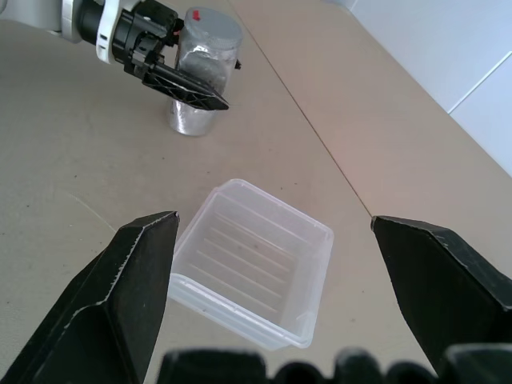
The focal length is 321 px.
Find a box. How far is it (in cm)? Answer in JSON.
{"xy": [254, 260], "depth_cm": 28.0}
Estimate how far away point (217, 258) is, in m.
0.266
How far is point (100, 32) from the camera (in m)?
0.256
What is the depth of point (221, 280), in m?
0.256
